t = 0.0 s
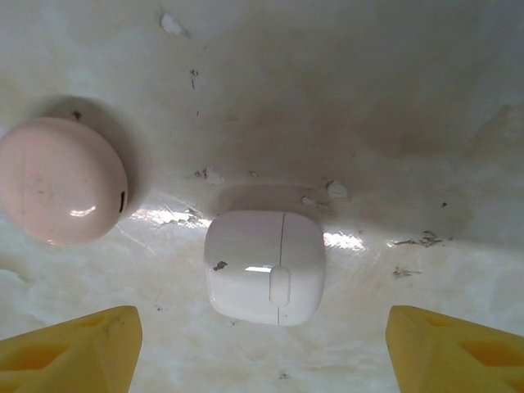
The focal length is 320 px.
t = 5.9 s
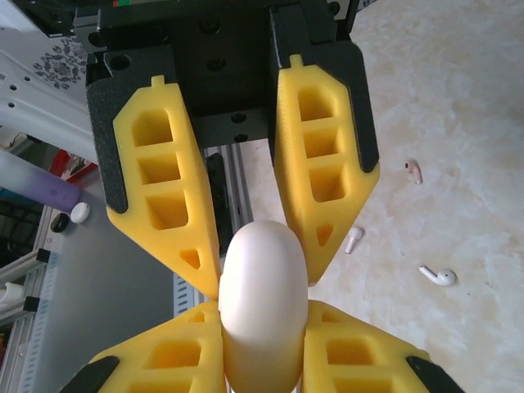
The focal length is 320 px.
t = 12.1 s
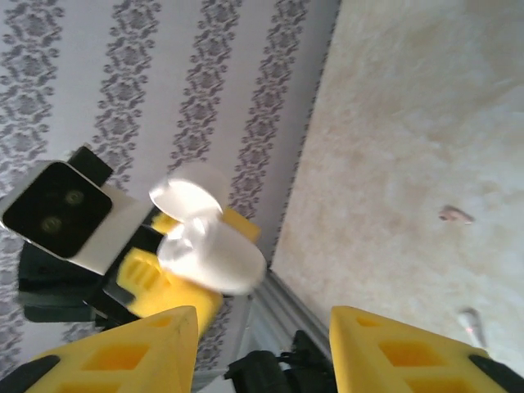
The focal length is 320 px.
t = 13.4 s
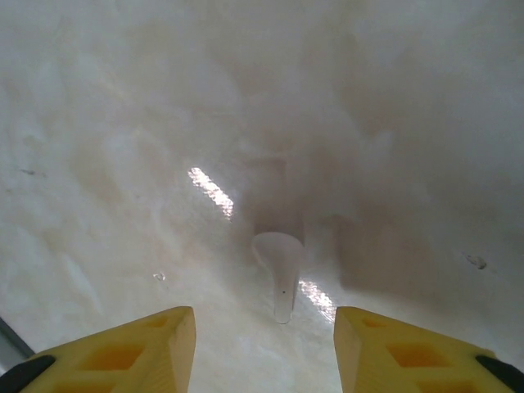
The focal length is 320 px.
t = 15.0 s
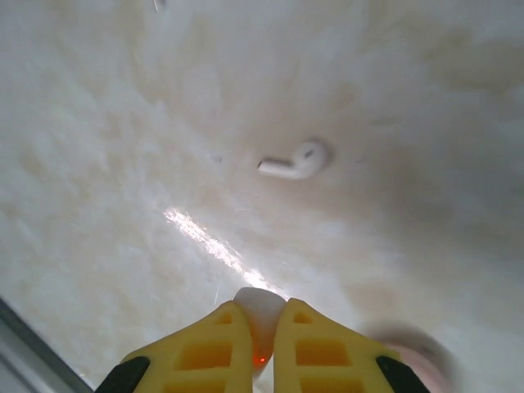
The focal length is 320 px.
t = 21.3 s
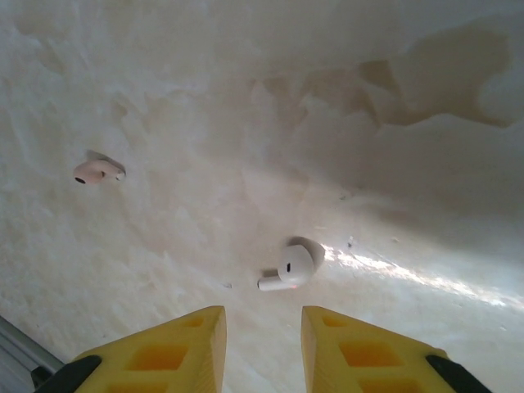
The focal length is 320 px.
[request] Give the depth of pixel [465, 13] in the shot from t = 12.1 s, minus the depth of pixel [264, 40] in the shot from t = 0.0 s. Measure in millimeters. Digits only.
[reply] 259
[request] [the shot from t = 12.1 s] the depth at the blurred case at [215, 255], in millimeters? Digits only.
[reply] 110
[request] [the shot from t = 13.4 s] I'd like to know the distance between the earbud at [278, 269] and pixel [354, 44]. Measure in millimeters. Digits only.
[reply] 72
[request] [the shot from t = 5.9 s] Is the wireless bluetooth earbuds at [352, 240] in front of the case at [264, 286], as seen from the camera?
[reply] No
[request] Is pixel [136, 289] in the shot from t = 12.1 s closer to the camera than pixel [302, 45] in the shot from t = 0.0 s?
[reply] No
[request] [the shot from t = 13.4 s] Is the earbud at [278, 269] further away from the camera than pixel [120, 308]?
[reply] No
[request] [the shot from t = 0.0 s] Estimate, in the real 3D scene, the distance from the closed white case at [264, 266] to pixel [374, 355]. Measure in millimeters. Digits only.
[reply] 76
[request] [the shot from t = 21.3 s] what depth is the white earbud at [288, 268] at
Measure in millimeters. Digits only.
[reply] 136
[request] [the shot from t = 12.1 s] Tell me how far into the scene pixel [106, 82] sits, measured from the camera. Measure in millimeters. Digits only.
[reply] 540
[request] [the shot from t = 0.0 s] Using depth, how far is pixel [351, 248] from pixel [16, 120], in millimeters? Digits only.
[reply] 144
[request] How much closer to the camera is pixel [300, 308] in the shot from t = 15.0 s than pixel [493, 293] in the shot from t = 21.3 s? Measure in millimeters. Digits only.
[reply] 20
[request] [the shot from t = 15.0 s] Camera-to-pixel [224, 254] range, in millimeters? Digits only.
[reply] 176
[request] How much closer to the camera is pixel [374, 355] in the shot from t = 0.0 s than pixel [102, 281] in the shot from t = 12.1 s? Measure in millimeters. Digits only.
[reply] 39
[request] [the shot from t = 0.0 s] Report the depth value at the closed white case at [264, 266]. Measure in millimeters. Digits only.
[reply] 110
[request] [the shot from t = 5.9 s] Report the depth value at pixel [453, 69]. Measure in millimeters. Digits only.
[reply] 424
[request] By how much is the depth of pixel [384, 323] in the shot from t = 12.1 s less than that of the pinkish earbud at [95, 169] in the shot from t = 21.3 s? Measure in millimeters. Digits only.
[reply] 112
